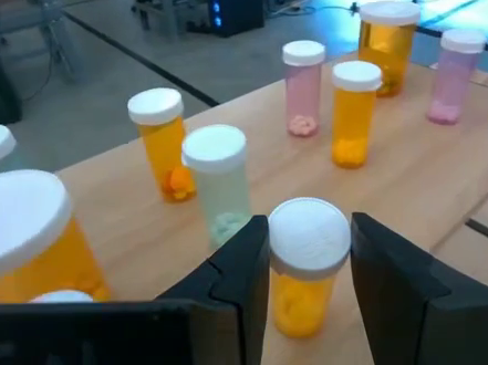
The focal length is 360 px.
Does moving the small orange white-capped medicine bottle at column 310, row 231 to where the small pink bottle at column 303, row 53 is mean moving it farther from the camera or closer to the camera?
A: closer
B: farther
B
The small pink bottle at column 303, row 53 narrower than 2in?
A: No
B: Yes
B
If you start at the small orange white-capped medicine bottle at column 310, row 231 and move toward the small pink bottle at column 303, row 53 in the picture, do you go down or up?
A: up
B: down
A
